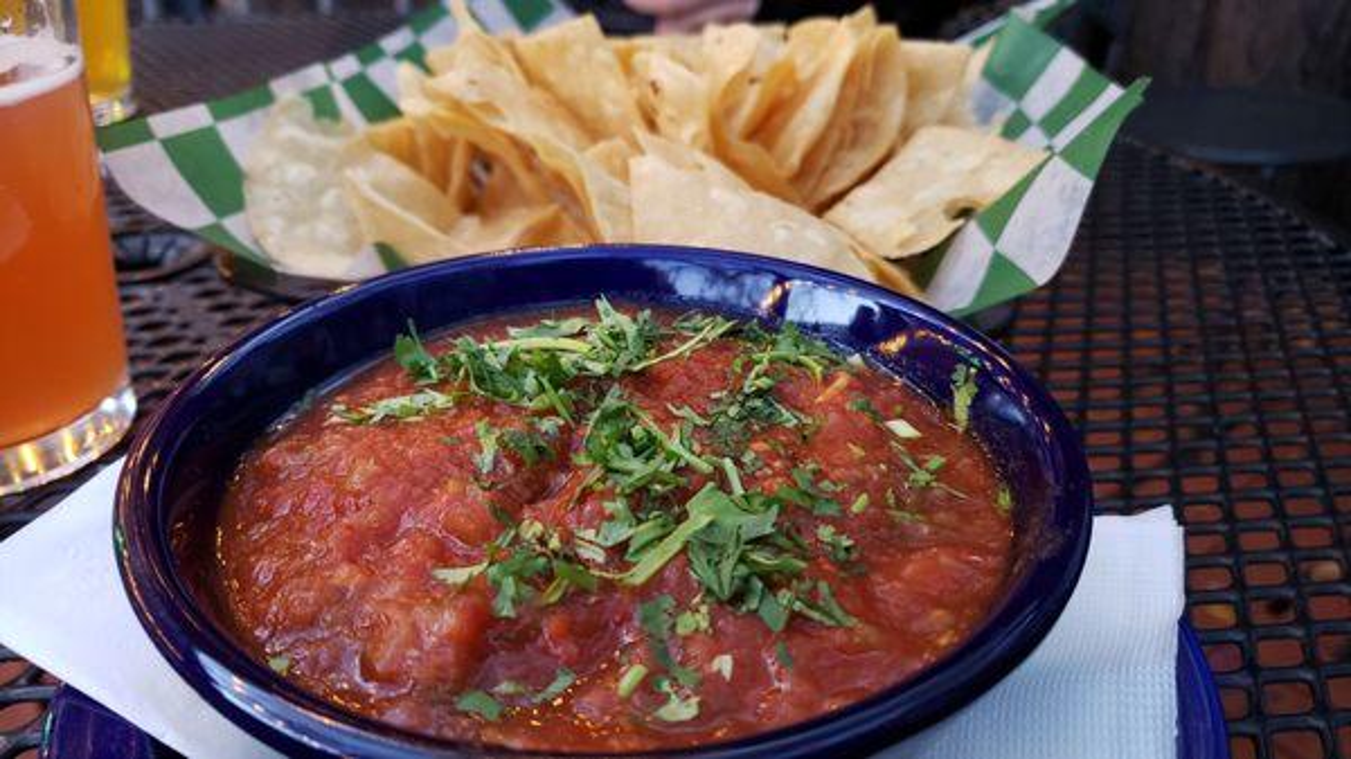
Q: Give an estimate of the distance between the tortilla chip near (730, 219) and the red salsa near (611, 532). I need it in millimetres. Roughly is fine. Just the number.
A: 152
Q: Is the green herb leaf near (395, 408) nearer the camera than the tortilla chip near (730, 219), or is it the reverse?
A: green herb leaf
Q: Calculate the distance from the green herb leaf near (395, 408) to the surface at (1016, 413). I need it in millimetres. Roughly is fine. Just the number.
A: 102
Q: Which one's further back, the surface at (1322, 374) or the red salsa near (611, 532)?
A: surface at (1322, 374)
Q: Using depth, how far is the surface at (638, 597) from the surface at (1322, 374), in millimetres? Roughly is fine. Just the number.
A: 191
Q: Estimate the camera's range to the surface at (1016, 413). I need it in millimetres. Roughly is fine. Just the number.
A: 308
